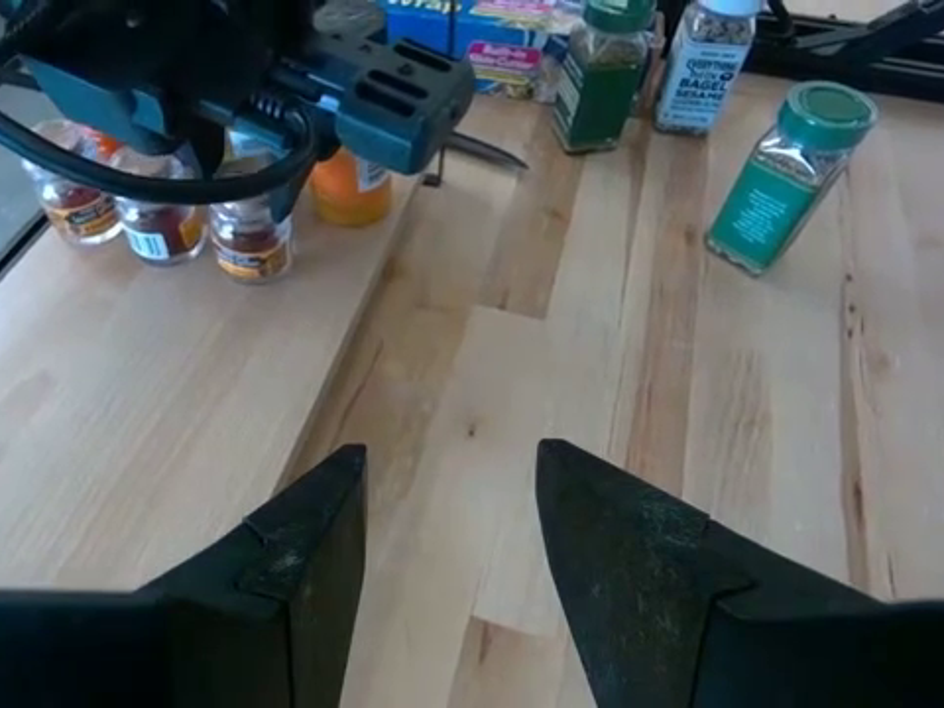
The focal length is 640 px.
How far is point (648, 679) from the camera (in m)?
0.070
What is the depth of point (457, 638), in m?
0.285
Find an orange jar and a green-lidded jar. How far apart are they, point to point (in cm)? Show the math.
Orange jar: pixel (351, 183), depth ~ 34.7 cm
Green-lidded jar: pixel (826, 117), depth ~ 33.0 cm
Gap across the image ~ 25.2 cm
Depth gap = 34.7 - 33.0 = 1.7 cm
Distance = sqrt(gap across the image**2 + depth gap**2) = sqrt(25.2**2 + 1.7**2) = 25.3 cm
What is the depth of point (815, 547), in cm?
30.7
